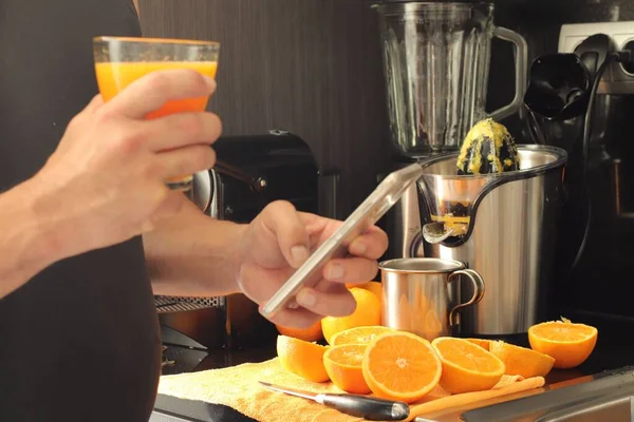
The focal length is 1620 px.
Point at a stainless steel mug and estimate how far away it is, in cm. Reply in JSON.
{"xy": [425, 294], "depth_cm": 164.8}
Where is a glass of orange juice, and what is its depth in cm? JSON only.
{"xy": [149, 60], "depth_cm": 105.3}
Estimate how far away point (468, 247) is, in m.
1.697
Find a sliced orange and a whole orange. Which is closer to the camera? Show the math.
Sliced orange: pixel (401, 366), depth: about 150.2 cm
Whole orange: pixel (355, 318), depth: about 168.1 cm
Comparison: 150.2 < 168.1
Closer: sliced orange
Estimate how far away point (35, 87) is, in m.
1.253
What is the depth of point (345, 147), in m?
2.032
